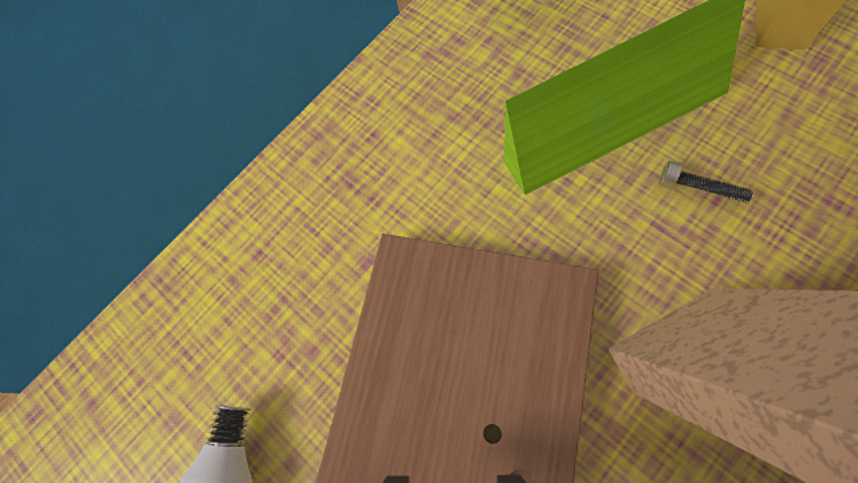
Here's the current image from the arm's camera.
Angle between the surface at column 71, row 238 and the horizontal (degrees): 90
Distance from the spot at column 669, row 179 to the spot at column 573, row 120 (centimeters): 5
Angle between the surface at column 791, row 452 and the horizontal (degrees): 90
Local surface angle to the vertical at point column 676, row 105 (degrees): 22
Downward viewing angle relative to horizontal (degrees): 69
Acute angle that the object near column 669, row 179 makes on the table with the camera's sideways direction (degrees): 23
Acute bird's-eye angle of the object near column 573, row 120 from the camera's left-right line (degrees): 26
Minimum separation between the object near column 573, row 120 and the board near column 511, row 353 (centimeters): 3
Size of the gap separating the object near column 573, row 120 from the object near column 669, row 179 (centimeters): 2
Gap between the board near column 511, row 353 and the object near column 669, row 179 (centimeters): 5
